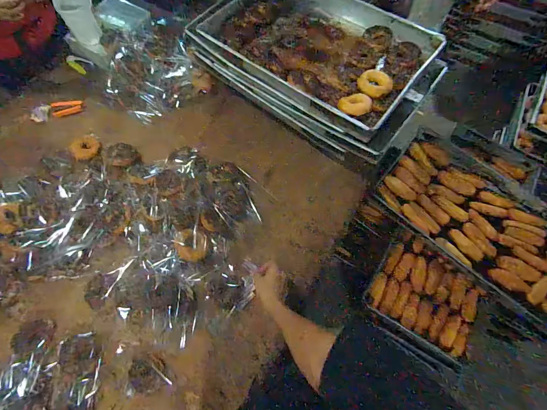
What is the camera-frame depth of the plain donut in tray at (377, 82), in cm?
84.8
